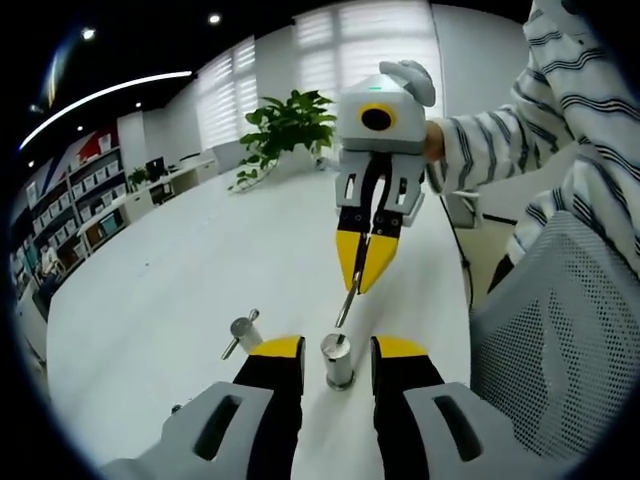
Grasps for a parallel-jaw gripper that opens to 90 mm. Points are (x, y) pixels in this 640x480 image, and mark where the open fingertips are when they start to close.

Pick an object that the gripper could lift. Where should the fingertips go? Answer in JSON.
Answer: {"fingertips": [[312, 369], [364, 361]]}

